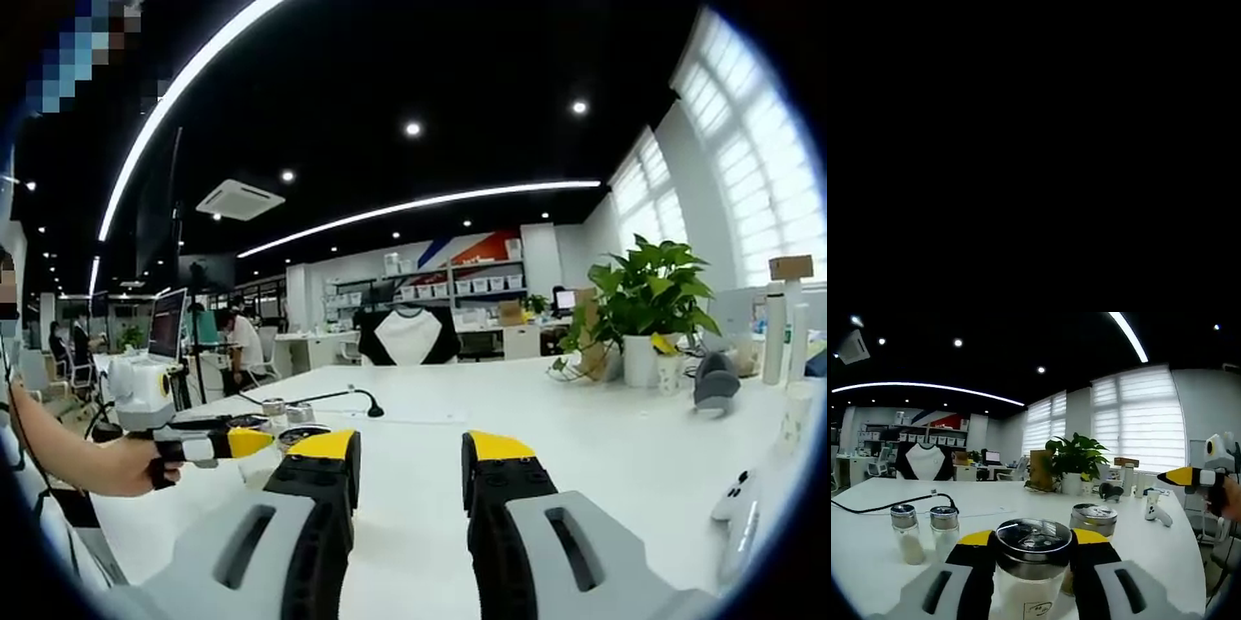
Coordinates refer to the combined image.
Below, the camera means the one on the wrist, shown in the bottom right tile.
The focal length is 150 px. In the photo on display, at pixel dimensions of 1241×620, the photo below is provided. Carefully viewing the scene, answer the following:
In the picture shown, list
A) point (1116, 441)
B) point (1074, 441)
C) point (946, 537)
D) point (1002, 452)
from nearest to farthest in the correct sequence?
point (946, 537) → point (1074, 441) → point (1116, 441) → point (1002, 452)

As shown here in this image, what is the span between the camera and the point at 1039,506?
1.820 feet

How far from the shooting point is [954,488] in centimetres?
67.7

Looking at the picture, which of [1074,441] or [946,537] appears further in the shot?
[1074,441]

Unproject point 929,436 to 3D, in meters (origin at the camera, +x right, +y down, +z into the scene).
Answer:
(-3.377, -0.939, 3.700)

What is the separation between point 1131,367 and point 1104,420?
118.0 cm

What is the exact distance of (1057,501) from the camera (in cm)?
64.3

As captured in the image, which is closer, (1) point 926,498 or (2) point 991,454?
(1) point 926,498

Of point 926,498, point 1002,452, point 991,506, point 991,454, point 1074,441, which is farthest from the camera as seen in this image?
point 1002,452

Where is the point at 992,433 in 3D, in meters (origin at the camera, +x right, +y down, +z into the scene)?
(-1.639, -1.230, 5.355)

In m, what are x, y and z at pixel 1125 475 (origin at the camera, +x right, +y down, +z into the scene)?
(0.610, 0.066, 0.863)

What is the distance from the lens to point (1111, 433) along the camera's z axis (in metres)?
2.200

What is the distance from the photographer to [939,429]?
393.9 centimetres

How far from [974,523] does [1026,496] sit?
1.266 ft

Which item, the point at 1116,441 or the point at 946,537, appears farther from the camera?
the point at 1116,441

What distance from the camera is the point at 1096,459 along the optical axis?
77.8 centimetres

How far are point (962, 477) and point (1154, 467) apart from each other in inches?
125.44

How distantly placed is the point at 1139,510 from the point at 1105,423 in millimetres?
2145

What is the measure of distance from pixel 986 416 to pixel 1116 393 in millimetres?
4428

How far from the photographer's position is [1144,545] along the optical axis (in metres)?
0.233

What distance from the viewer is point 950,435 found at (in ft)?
13.660

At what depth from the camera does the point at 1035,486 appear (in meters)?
0.911

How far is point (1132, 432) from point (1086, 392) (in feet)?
4.212
